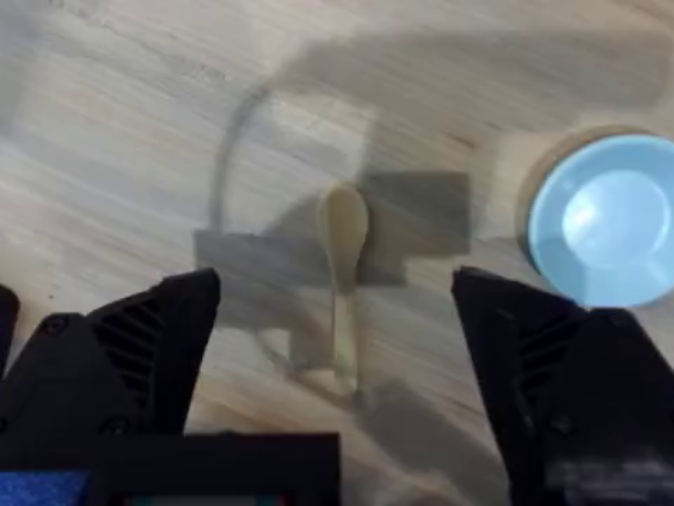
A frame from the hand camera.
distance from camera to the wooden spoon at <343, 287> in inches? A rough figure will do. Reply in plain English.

Somewhere near 10 inches.

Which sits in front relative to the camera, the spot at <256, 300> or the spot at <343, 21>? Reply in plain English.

The spot at <343, 21>.

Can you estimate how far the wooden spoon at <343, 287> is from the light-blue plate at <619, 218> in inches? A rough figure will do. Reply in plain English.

Around 5 inches, point to point.

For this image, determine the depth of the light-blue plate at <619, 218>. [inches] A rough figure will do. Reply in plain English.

Close to 9 inches.

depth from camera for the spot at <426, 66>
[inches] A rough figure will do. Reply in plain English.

Depth: 9 inches.

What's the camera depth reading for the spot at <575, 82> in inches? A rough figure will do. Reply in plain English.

I'd estimate 9 inches.

